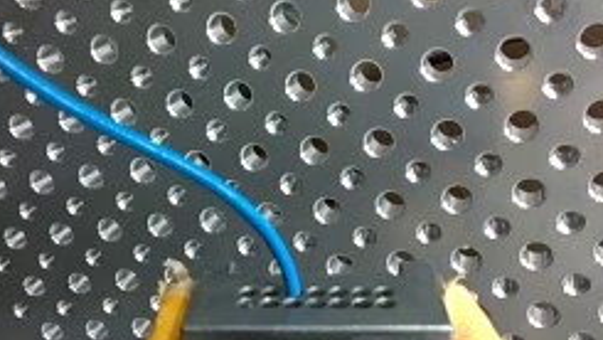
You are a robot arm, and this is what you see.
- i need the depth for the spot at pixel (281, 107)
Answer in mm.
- 223 mm
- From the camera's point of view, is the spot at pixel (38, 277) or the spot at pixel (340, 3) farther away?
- the spot at pixel (38, 277)
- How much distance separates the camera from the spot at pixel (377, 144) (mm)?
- 222 mm
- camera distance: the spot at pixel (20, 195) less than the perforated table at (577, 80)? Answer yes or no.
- no
